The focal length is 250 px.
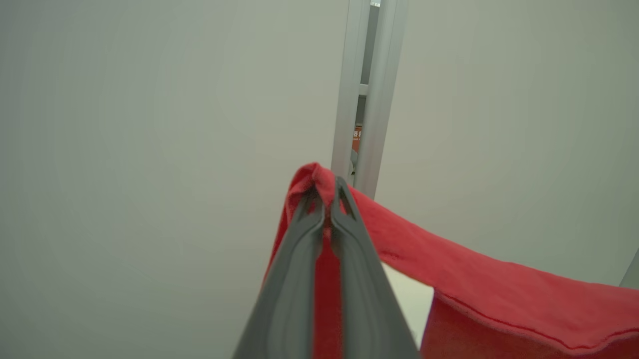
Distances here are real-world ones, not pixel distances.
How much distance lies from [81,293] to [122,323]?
3.18 inches

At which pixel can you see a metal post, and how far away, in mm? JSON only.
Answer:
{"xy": [367, 90], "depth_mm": 358}

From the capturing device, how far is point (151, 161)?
32.6cm

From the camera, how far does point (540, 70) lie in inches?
16.21

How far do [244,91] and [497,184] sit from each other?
48.5cm

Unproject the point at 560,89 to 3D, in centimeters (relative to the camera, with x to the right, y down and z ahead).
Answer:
(45.2, -15.5, 43.3)

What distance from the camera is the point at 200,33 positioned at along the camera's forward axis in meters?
0.292

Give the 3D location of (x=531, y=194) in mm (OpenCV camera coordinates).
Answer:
(441, 48, 488)

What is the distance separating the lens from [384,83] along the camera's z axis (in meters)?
0.359

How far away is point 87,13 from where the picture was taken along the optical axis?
0.847ft

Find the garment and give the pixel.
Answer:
(499,294)

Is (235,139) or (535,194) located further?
(535,194)

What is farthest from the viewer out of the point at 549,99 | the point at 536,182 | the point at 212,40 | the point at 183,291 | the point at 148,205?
the point at 536,182

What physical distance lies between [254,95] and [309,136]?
0.095 m

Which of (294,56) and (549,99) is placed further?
(549,99)

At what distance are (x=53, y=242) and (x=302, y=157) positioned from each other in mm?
380

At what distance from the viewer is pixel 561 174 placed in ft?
1.612

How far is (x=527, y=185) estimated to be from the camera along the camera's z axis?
47.8cm

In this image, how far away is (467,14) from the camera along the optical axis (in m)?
0.359
